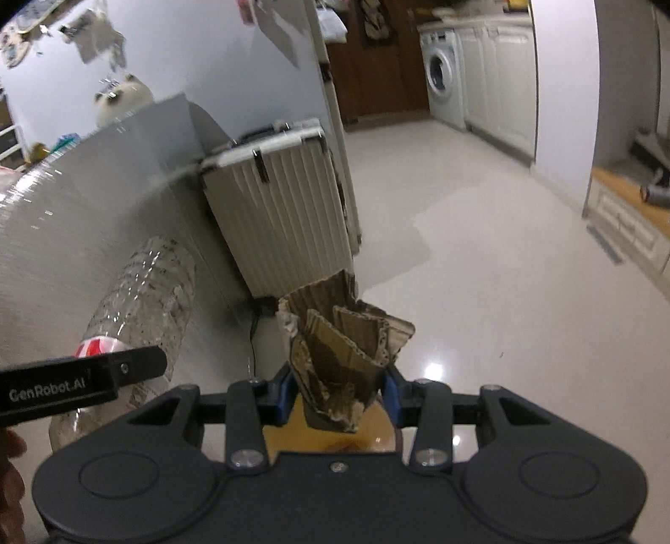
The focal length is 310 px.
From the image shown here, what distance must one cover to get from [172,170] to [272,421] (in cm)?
70.0

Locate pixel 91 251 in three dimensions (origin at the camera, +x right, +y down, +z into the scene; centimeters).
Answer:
(-33.3, -3.3, 33.4)

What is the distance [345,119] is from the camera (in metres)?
2.79

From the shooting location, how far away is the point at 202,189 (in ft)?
2.61

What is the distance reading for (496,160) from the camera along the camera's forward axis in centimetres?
167.4

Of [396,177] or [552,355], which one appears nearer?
[552,355]

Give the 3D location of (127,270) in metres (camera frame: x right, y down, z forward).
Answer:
(-0.150, -0.003, 0.191)

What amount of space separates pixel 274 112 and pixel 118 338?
881mm

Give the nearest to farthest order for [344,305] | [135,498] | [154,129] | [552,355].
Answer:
[135,498] < [344,305] < [154,129] < [552,355]

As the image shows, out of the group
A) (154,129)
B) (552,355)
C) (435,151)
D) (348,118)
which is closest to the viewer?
(154,129)

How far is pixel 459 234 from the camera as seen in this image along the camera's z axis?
3.860ft

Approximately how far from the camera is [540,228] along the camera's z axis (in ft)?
3.63

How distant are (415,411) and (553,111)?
1.64m

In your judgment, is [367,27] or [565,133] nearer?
[565,133]

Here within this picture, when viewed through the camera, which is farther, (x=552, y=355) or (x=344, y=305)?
(x=552, y=355)

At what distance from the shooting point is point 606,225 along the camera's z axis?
3.139 ft

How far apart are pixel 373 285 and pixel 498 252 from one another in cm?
48.5

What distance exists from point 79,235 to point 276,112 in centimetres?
71.2

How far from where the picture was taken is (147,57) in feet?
2.19

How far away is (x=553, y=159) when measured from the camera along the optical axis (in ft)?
3.99

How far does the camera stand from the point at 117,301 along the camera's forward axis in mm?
166

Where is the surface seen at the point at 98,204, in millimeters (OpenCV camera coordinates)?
(-350, -105, 362)

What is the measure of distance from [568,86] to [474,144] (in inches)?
40.52
